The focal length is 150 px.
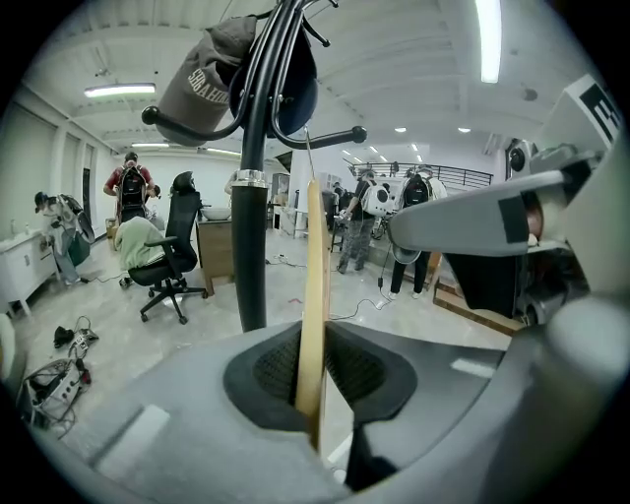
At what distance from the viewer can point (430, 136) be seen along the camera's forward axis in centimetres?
232.2

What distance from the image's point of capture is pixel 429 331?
1183mm

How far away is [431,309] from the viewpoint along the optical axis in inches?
60.12

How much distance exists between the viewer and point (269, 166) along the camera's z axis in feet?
16.515

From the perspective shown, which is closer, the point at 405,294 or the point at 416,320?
the point at 416,320

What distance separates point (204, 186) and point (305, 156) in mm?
3411

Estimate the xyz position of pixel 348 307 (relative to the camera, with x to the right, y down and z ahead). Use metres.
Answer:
(0.373, 0.628, 1.541)

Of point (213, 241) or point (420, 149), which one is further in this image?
point (420, 149)

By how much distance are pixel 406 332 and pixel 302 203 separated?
3.631 metres

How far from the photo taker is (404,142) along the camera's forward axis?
9.661 feet

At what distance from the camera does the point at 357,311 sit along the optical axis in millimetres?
1481

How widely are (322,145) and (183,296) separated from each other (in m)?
1.878

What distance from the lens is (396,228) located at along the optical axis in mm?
89

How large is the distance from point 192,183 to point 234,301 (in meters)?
1.198

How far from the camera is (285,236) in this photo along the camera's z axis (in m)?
4.107

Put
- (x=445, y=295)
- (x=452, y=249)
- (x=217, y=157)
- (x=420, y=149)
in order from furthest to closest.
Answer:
1. (x=217, y=157)
2. (x=420, y=149)
3. (x=445, y=295)
4. (x=452, y=249)

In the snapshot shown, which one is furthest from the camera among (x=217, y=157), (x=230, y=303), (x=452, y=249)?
(x=217, y=157)

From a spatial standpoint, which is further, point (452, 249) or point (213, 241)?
point (213, 241)

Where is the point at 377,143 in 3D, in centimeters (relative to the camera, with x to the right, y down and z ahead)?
(169.6, -290.1, 333.8)

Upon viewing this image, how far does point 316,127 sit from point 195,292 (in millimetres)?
3993

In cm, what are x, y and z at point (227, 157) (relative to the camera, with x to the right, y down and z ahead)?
(-297.4, -320.0, 417.7)

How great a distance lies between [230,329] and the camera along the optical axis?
41.03 inches

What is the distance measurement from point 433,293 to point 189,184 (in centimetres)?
331.3
